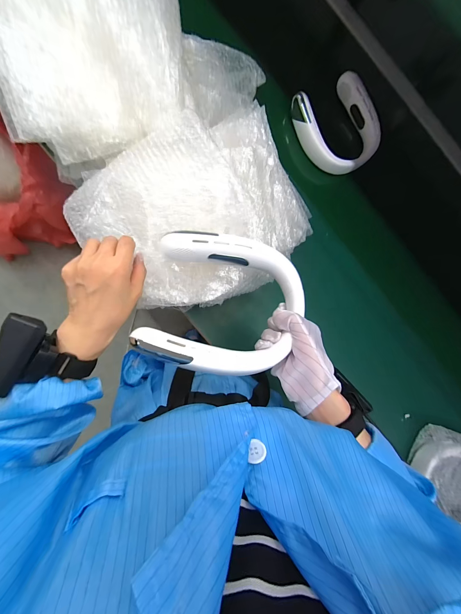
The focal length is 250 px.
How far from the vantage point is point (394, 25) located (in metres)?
0.914

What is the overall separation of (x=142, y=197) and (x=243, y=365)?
0.899 ft

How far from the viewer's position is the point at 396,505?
19.7 cm

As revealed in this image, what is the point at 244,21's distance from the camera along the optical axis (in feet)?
2.495

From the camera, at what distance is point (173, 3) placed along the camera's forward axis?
382mm

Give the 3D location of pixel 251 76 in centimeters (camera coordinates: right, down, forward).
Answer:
(4.2, -46.8, 50.7)

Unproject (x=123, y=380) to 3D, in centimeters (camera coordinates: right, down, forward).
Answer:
(-20.3, 13.9, 47.4)

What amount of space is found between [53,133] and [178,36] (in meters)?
0.247

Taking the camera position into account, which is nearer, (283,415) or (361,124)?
(283,415)

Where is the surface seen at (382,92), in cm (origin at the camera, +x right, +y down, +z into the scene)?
(62.7, -88.5, 103.1)

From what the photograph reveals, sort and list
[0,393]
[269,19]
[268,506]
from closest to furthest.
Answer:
1. [268,506]
2. [0,393]
3. [269,19]

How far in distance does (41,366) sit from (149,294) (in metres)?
0.190

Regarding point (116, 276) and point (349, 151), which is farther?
point (349, 151)

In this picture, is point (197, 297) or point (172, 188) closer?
point (172, 188)

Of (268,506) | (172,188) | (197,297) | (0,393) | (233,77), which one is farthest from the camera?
(233,77)

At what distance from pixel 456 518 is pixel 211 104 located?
995 mm

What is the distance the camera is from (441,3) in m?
0.820

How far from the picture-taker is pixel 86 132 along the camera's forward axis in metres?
0.409

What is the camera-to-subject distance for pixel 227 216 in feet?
1.264

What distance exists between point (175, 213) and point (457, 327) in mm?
850

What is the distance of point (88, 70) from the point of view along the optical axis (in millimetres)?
389

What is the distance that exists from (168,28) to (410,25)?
1.083 meters

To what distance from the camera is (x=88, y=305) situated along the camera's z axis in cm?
27.1
